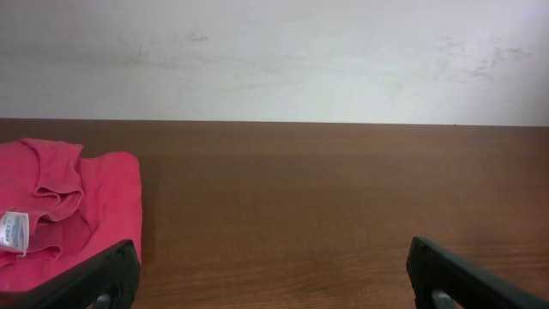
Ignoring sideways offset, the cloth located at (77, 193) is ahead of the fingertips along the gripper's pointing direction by 7 inches.
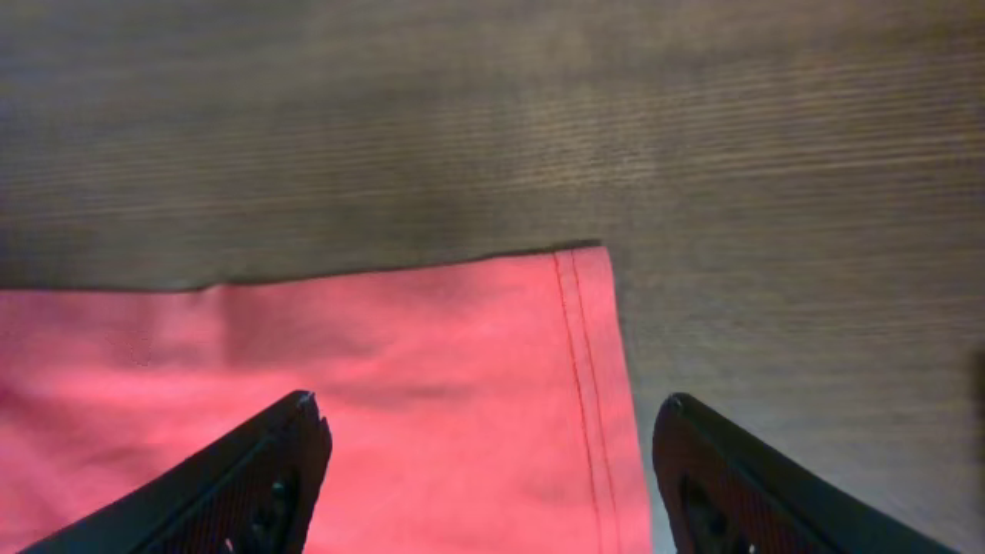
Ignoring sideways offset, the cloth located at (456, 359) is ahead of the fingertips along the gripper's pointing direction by 3 inches.
